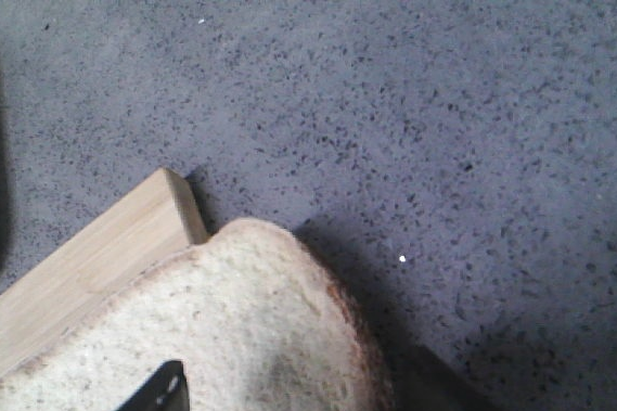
With col = 1 - int(2 * x / width), which index would the wooden cutting board at pixel [154, 222] get, column 0 or column 1?
A) column 0
B) column 1
=> B
When the wooden cutting board at pixel [154, 222] is dragged toward the photo's centre, which side of it leads, left or right?
A) right
B) left
=> A
